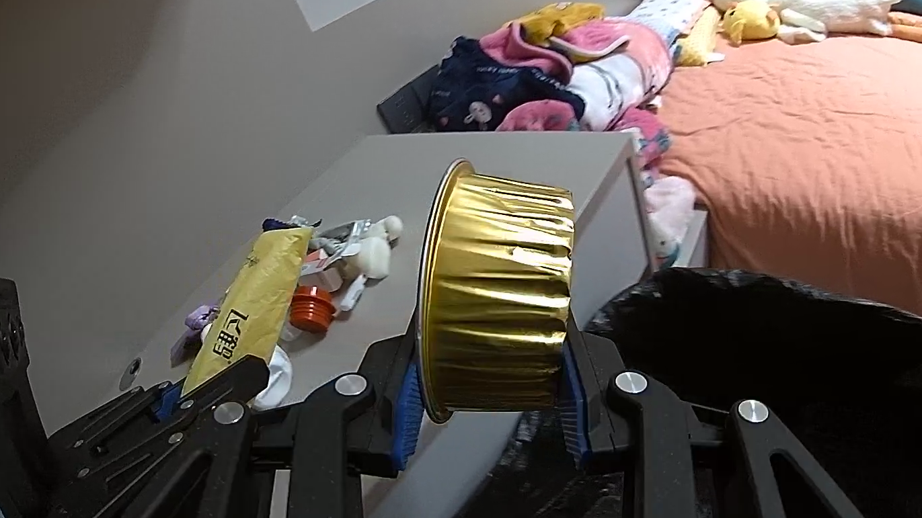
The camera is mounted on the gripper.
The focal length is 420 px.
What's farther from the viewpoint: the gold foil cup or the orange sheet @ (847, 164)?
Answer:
the orange sheet
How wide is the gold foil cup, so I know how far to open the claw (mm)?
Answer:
roughly 35 mm
